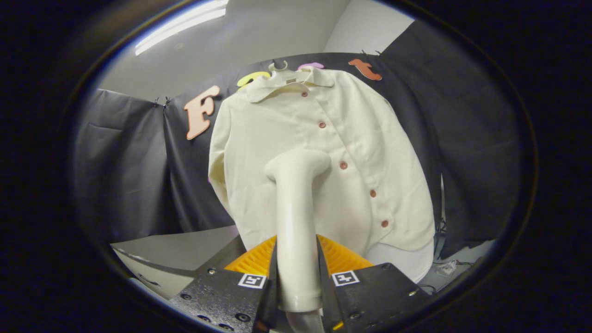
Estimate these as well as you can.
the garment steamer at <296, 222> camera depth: 12.6 cm
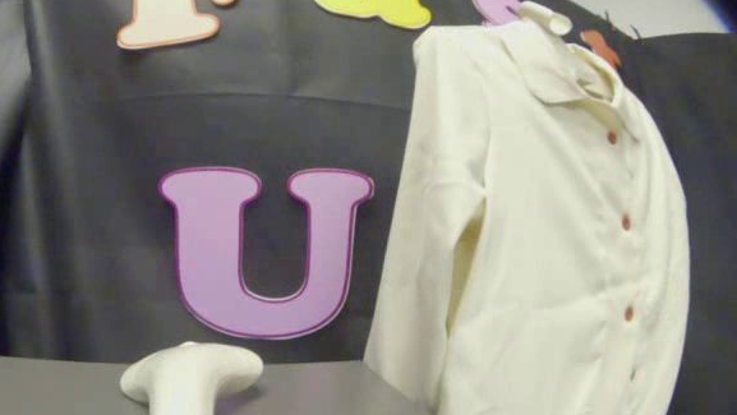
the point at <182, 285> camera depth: 58.3 cm
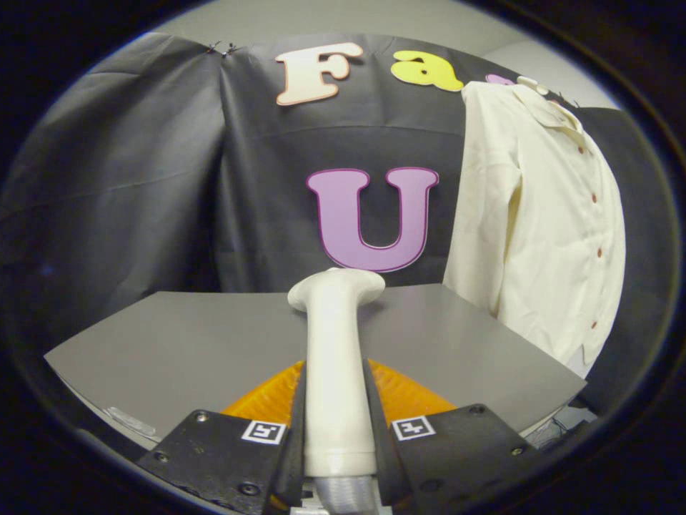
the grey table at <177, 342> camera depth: 17.5 cm
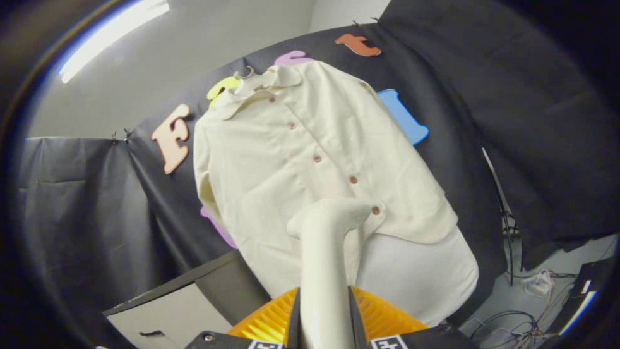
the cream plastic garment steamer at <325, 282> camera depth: 10.9 cm
